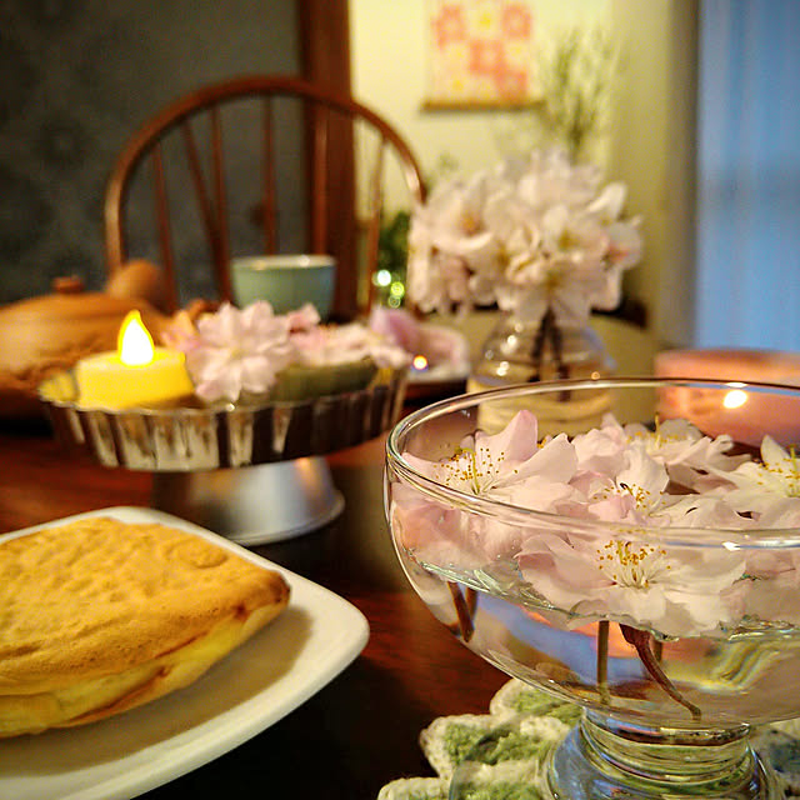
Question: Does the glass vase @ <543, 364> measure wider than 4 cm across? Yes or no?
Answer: yes

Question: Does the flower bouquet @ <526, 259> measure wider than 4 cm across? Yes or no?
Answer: yes

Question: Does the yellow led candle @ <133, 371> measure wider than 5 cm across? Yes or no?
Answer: no

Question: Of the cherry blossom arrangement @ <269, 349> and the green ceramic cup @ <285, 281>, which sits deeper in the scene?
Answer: Looks like the green ceramic cup.

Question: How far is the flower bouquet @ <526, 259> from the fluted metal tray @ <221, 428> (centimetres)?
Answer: The distance is about 15.3 cm.

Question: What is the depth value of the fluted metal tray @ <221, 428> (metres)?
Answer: Maybe 0.463 m.

